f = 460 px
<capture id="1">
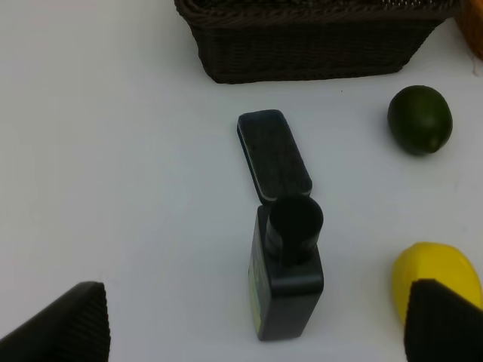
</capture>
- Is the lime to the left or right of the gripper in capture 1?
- right
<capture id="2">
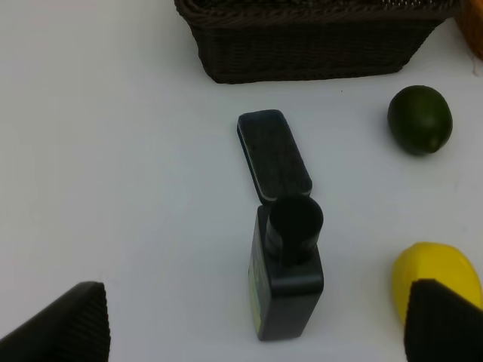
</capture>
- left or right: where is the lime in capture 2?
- right
